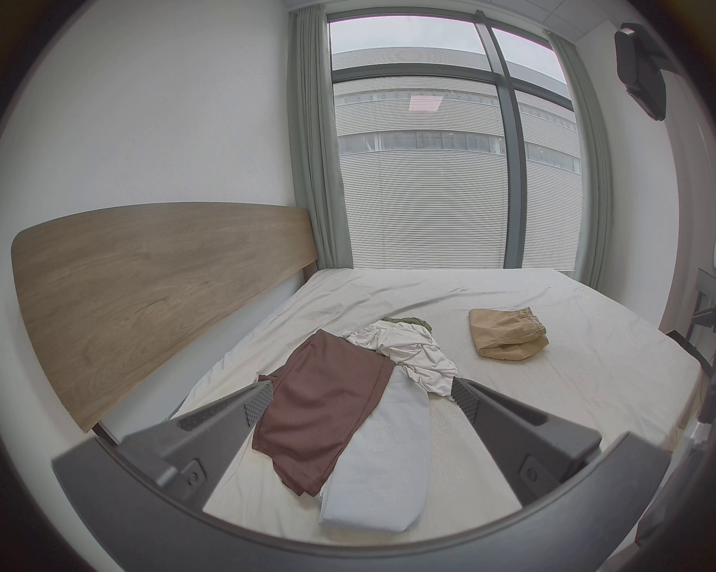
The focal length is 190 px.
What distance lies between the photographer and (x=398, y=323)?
24.60 inches

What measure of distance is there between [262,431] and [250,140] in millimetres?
1170

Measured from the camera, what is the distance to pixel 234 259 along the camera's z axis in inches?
24.97

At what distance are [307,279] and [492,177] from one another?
1.67 meters

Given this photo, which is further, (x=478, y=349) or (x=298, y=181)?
(x=298, y=181)

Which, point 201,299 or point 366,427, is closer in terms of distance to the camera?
point 366,427

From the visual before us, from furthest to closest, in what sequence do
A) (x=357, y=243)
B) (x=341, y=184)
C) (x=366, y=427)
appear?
1. (x=357, y=243)
2. (x=341, y=184)
3. (x=366, y=427)

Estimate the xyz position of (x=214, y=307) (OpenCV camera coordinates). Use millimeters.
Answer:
(-455, 68, 525)

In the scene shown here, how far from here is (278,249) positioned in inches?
36.89

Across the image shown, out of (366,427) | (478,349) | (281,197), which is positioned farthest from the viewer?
(281,197)

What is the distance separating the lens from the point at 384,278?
1177 mm

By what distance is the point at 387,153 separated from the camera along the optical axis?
1.26 meters

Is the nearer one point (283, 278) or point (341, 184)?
point (283, 278)

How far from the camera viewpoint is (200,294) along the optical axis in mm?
475

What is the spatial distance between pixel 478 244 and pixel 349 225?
1.04 meters

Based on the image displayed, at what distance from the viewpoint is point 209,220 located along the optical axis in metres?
0.52

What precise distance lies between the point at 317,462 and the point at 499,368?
18.96 inches

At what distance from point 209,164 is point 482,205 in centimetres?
171.6

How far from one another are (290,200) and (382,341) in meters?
1.17

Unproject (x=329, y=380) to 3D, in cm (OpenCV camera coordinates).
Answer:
(-5.8, 19.9, 38.3)

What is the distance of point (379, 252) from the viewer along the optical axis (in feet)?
4.89

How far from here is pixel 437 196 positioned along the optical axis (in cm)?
131.6

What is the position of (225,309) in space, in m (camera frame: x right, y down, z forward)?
(-0.446, 0.077, 0.573)
